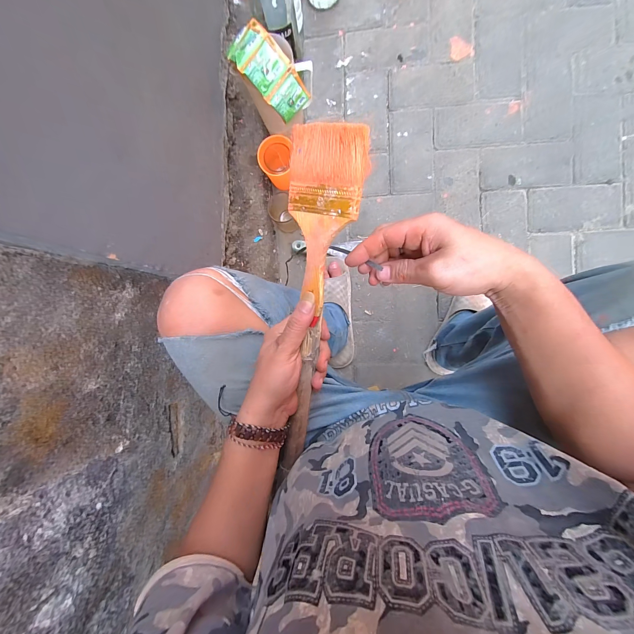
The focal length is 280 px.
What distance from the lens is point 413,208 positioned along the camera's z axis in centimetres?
68.5

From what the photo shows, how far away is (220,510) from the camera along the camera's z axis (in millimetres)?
268

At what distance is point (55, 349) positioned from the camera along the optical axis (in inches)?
12.10

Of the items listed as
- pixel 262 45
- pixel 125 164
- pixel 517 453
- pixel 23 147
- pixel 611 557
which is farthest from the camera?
pixel 262 45

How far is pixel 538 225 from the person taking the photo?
0.660m

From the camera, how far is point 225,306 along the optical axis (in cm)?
30.1

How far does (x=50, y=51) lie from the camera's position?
29.8 cm

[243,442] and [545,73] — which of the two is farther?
[545,73]

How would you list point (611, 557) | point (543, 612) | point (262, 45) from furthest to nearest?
point (262, 45) > point (611, 557) > point (543, 612)

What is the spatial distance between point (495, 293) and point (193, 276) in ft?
0.985

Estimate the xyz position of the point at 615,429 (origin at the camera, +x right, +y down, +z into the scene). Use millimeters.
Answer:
(234, 88, 216)

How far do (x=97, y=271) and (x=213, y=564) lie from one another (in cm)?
36.0

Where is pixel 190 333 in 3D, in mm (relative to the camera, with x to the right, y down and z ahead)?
(-130, 17, 285)

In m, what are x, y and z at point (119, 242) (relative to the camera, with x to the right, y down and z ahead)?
(-0.269, -0.101, 0.377)

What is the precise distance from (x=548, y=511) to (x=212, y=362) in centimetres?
30.9

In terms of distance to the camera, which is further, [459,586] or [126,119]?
[126,119]

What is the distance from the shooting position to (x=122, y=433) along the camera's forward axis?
398 millimetres

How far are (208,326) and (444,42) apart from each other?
35.95 inches

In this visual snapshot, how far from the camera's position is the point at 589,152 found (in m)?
0.658

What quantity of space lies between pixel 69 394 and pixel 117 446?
0.372ft

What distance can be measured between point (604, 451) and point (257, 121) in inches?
37.23

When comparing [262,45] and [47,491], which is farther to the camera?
[262,45]

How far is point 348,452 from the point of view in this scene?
0.935ft
